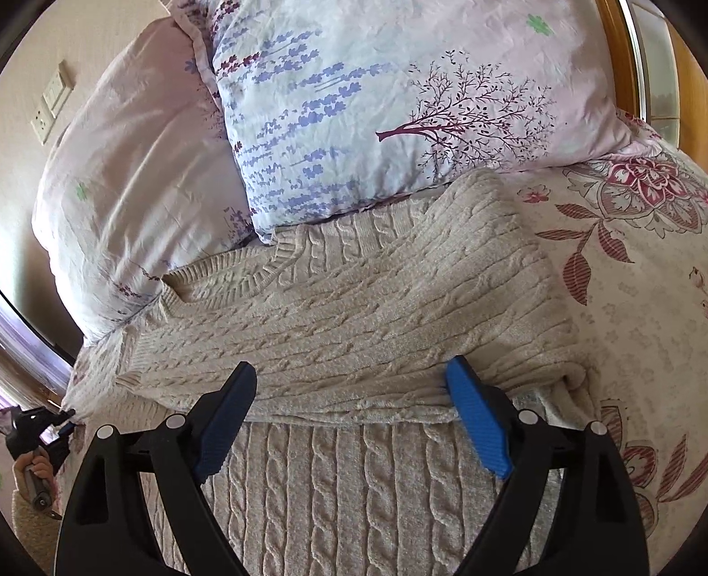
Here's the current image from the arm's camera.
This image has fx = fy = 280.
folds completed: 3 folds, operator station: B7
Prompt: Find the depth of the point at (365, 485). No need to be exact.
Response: 0.09 meters

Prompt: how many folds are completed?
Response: 3 folds

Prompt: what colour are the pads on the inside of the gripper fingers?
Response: The pads are blue.

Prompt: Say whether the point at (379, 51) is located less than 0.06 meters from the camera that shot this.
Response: No

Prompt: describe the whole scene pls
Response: A beige cable-knit sweater is spread out and partly folded on a bed with patterned bedding, with printed pillows behind it. Black gripper fingers with blue pads reach in from the bottom, and a hand holding another black device is visible at the left edge. There's a wall with a light-coloured outlet or switch plate at the upper left.

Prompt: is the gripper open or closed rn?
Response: open

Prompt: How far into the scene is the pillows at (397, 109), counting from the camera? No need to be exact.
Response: 0.16 meters

